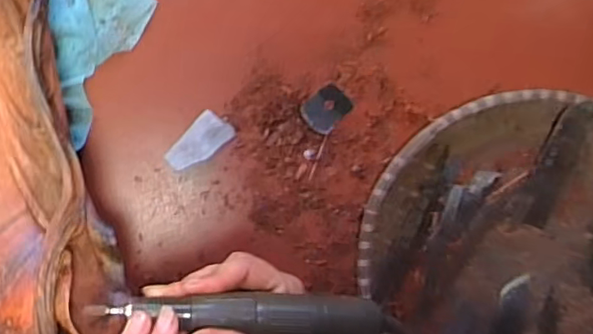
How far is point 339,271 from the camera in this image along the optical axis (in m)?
0.587

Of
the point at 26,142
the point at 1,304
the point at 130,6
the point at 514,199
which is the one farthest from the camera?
the point at 514,199

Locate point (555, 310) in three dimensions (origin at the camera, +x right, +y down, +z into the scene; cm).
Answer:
(24.6, 13.9, 60.8)

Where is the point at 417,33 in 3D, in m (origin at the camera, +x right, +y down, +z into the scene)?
(0.120, -0.137, 0.612)

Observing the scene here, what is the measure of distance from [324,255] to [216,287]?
0.875ft

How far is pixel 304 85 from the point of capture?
22.60 inches

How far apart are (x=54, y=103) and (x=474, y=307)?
442 millimetres

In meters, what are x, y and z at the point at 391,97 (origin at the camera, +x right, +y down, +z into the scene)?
(0.092, -0.071, 0.596)

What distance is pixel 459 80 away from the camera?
60.1 cm

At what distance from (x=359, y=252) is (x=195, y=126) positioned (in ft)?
0.654

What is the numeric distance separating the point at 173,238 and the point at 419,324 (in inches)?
9.87

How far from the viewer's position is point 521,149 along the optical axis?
60.3 cm

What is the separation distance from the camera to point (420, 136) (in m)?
0.564

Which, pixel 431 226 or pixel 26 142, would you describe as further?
pixel 431 226

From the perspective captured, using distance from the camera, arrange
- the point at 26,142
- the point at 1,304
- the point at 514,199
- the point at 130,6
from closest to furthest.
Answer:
1. the point at 1,304
2. the point at 26,142
3. the point at 130,6
4. the point at 514,199

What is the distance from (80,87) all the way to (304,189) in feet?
0.789

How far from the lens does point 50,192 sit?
359mm

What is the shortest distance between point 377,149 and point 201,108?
0.595 feet

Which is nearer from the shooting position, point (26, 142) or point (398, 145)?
point (26, 142)

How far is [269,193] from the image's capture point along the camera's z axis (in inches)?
22.26

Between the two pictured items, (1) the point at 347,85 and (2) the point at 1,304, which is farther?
(1) the point at 347,85

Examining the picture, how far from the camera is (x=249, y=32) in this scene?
573 millimetres

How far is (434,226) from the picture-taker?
58.7 centimetres
